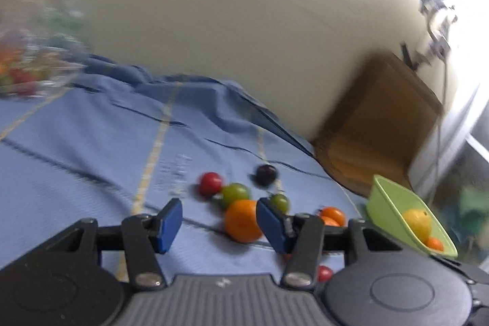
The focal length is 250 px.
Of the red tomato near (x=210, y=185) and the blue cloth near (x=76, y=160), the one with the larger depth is the red tomato.
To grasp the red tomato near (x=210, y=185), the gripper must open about 2 cm.
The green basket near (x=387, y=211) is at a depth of 31 cm.
